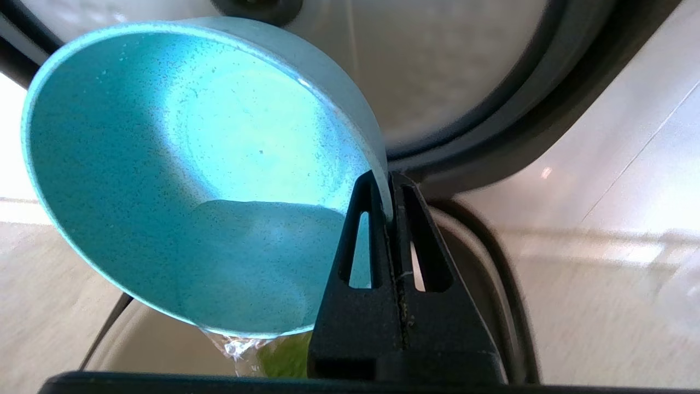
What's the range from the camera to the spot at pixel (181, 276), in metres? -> 0.166 metres.
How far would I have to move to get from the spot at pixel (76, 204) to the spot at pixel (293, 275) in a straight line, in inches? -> 3.7 inches.
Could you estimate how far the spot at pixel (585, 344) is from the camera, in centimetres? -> 38.4 centimetres.
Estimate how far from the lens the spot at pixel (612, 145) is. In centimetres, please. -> 28.7 centimetres.
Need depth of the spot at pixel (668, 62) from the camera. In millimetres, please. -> 234 millimetres.
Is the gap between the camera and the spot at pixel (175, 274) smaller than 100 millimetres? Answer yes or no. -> No.
